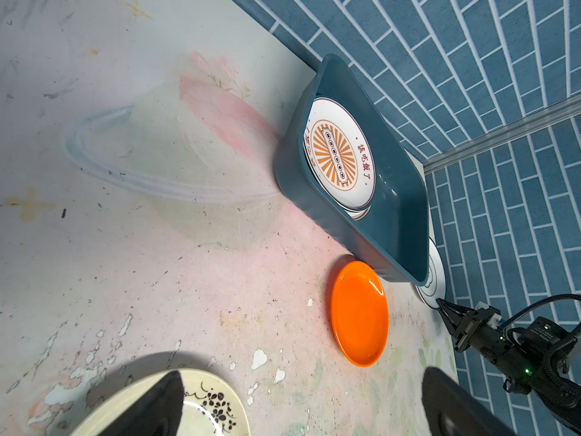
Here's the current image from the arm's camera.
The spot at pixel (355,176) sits 42.3 centimetres from the camera.
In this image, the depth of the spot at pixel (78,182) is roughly 21.0 centimetres.
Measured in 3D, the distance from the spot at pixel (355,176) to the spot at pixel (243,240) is 23.3 centimetres.
